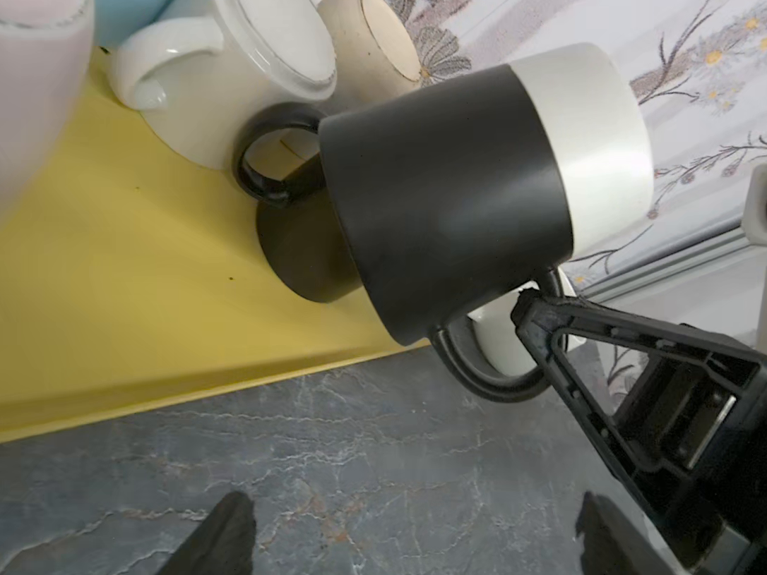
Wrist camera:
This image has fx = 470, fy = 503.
the tray at pixel (21, 339) sideways correction: Left 14.4 cm.
the mug at pixel (475, 192) horizontal offset from tool tip: Right 1.9 cm.
the mug at pixel (475, 192) forward separation from the gripper tips along the gripper's axis: 8.0 cm.
Aim at the mug at pixel (475, 192) image vertical direction: Up.
